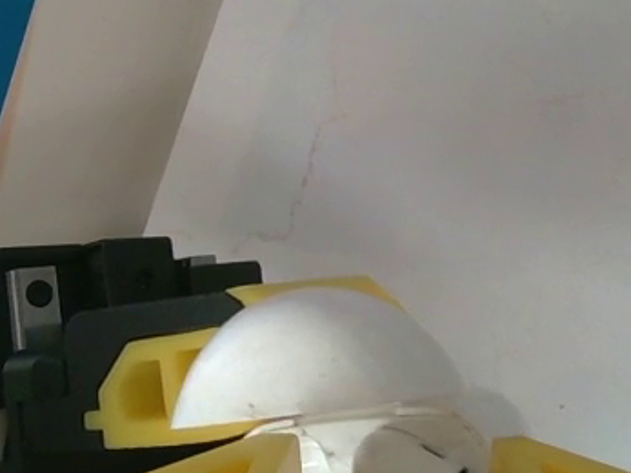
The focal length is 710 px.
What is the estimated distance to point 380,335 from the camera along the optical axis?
3.67 inches

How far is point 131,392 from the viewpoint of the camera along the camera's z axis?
136mm

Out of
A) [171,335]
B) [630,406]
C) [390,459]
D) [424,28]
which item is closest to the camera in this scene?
[390,459]

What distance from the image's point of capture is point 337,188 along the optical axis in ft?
1.59

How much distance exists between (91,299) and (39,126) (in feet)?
1.76

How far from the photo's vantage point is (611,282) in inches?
12.89

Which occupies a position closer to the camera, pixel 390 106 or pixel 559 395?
pixel 559 395

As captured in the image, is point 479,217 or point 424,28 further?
point 424,28

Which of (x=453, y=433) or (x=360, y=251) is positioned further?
(x=360, y=251)

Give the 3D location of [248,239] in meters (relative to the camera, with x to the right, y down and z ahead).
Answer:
(-0.050, 0.002, 0.554)

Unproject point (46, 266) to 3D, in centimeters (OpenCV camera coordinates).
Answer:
(-6.0, 0.7, 16.7)

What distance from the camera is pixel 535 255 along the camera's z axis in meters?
0.36

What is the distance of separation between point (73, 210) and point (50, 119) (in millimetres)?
93

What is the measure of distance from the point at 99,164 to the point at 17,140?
0.253ft

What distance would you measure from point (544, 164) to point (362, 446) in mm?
299

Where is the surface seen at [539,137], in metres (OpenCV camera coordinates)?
(0.119, -0.053, 0.369)

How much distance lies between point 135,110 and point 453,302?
1.404ft

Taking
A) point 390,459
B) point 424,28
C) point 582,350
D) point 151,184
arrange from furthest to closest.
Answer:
point 151,184, point 424,28, point 582,350, point 390,459

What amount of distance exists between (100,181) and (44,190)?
52mm

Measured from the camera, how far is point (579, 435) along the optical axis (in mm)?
330

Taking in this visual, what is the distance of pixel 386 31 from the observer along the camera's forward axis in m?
0.47

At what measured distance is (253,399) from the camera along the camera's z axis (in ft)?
0.32

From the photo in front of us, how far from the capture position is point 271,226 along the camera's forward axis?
53.4 cm
